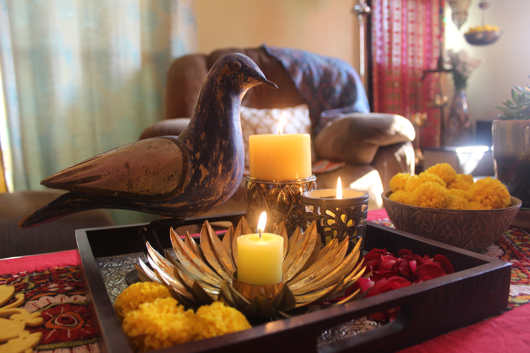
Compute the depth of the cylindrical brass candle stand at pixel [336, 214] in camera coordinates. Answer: Looks like 0.57 meters.
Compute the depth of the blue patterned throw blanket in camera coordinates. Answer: Looks like 1.90 meters.
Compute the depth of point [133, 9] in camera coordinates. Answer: Looks like 1.91 meters.
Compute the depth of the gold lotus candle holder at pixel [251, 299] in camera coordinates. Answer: Looks like 0.50 meters.
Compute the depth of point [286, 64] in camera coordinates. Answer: Looks like 1.85 meters.
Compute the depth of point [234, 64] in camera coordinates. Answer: Looks like 0.58 meters.
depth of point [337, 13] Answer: It's 2.59 meters away.
